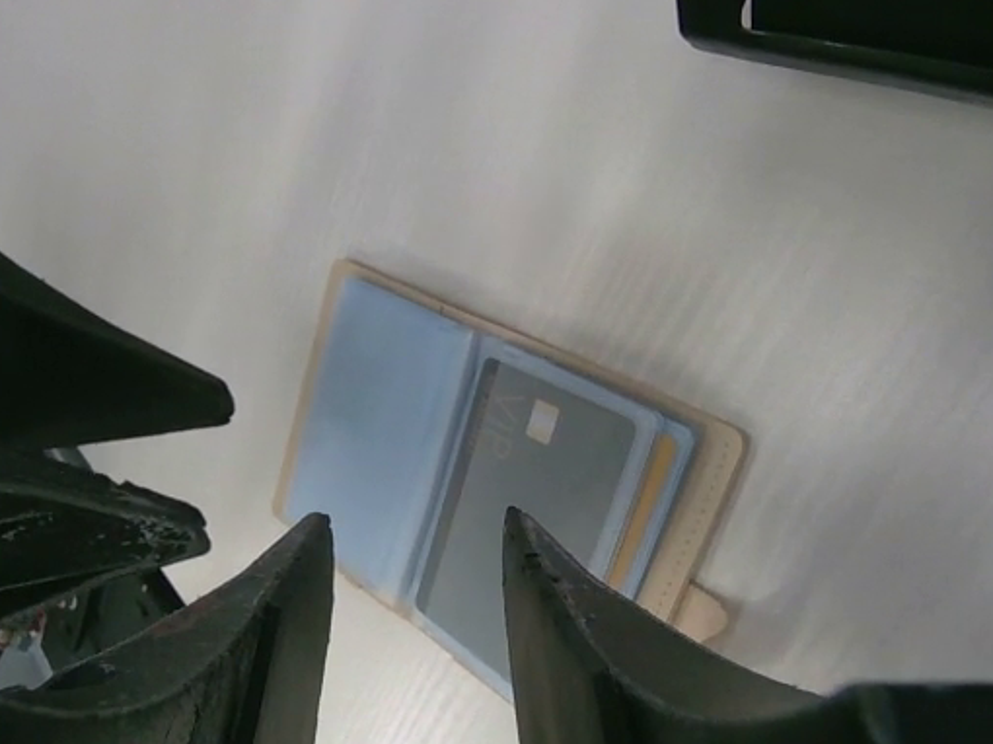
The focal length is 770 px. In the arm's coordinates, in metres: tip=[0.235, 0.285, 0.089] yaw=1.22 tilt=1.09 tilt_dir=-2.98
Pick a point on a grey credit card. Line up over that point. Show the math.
Grey credit card: pixel (544, 448)
Where the gripper would land: (601, 505)
Offset right in the picture ≈ -0.017 m
Offset up in the picture ≈ 0.015 m
Picture right, in the arm's axes = (cos(yaw), sin(yaw)) = (cos(1.22), sin(1.22)) = (0.344, 0.939)
Picture up, in the arm's axes = (-sin(yaw), cos(yaw)) = (-0.939, 0.344)
Move = offset right · picture right + offset up · picture up = -0.017 · (0.344, 0.939) + 0.015 · (-0.939, 0.344) = (-0.020, -0.011) m
Target = tip + move = (0.235, 0.285) + (-0.020, -0.011) = (0.215, 0.274) m
Length of the move = √((-0.020)² + (-0.011)²) = 0.023 m
Already lined up (within 0.02 m)? 0.023 ≥ 0.02, so no
